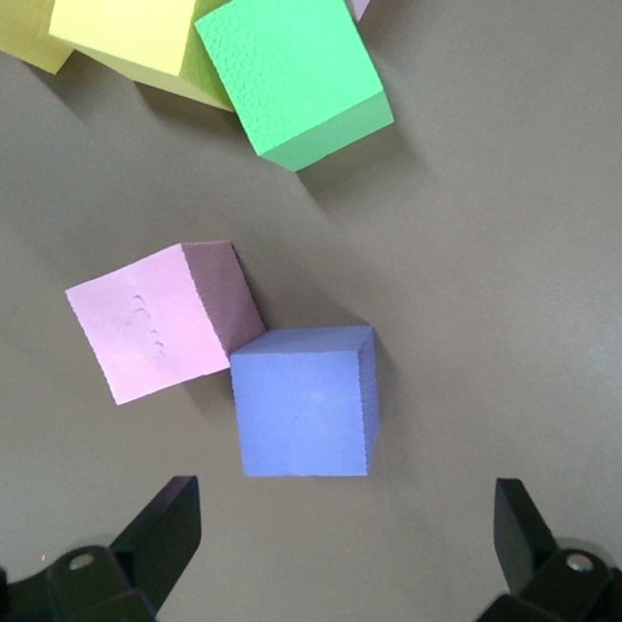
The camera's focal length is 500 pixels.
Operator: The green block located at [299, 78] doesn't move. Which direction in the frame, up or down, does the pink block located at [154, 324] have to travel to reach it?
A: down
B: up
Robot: B
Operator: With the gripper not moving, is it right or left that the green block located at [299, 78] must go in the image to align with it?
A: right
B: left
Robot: A
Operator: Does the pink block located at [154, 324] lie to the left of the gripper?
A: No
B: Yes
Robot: B
